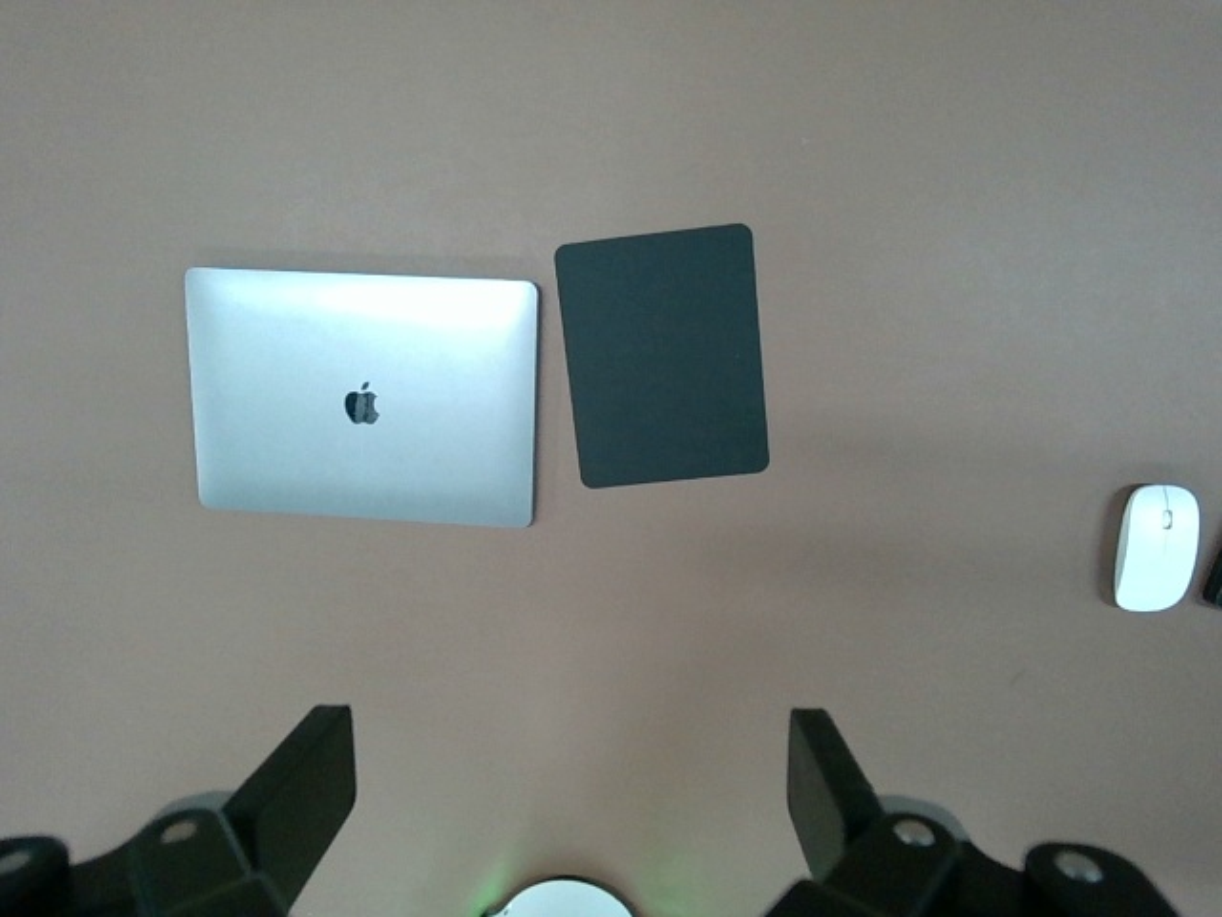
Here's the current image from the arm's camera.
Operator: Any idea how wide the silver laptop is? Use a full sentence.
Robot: The silver laptop is roughly 208mm across.
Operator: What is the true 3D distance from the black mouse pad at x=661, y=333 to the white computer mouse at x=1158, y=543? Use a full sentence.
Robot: The actual distance between the black mouse pad at x=661, y=333 and the white computer mouse at x=1158, y=543 is close to 450mm.
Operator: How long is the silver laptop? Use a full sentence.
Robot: The object referred to as the silver laptop is roughly 305mm long.
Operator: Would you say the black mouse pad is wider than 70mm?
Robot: Yes.
